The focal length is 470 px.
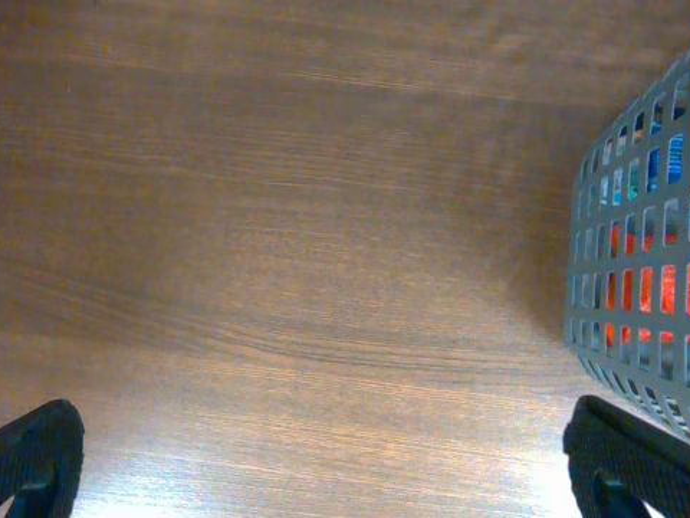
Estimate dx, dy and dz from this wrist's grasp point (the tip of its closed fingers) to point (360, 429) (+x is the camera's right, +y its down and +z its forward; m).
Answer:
(0.016, 0.125, 0.339)

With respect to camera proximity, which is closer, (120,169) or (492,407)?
(492,407)

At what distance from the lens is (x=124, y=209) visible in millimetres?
461

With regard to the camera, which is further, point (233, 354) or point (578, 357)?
point (233, 354)

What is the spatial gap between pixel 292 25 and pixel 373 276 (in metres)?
0.265

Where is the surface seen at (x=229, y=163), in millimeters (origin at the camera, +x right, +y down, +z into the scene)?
(-114, -94, 460)

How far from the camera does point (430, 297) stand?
0.440 metres

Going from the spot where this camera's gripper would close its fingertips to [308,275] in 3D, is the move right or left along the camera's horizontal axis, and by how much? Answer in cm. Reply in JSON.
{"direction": "left", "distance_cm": 3.3}

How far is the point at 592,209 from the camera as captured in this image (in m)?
0.378

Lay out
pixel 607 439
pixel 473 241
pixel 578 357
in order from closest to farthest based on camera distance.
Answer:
pixel 607 439, pixel 578 357, pixel 473 241

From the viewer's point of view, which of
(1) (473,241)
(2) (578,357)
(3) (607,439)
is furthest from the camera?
(1) (473,241)

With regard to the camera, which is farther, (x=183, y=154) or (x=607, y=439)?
(x=183, y=154)

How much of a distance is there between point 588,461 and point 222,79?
474mm

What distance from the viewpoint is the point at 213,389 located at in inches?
17.47

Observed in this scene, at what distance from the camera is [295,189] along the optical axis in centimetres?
45.4

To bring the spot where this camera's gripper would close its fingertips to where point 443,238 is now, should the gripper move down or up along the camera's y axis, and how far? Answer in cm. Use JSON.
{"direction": "up", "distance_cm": 5.3}

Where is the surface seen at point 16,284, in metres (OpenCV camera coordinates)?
(-0.330, 0.025, 0.461)

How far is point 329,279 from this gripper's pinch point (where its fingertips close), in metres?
0.351

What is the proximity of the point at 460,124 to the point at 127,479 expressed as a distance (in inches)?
18.41

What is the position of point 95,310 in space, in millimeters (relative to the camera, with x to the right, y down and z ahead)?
(-246, 50, 455)

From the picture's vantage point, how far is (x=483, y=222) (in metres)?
0.442

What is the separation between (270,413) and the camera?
0.439 m

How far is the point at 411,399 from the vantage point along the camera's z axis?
434mm

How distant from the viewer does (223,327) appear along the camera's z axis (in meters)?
0.448

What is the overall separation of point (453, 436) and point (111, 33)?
52.5cm

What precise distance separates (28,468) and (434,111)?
0.443 m

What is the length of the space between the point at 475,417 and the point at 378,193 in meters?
0.227
